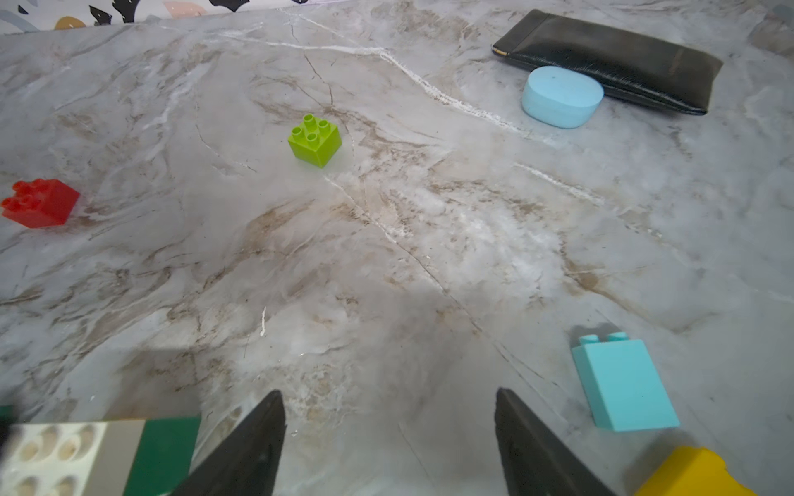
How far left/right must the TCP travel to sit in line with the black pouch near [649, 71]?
Roughly 20.7 cm to the right for the black pouch near [649, 71].
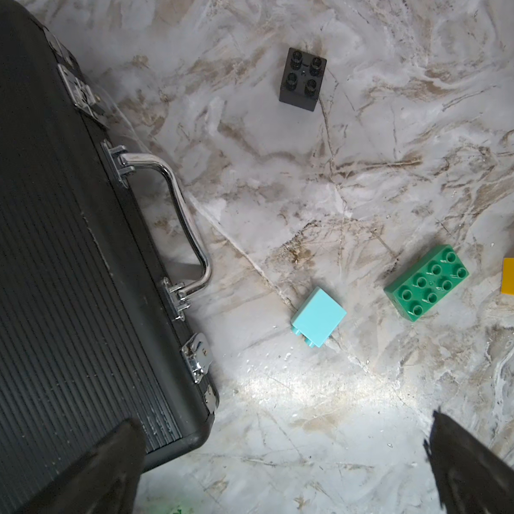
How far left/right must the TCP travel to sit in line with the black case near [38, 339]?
Roughly 16.1 cm to the left for the black case near [38, 339].
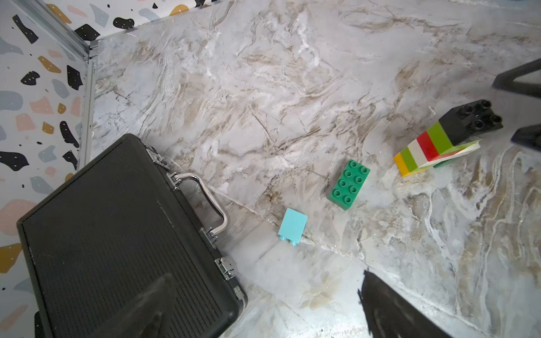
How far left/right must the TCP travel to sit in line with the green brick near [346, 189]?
Roughly 11.4 cm to the right for the green brick near [346, 189].
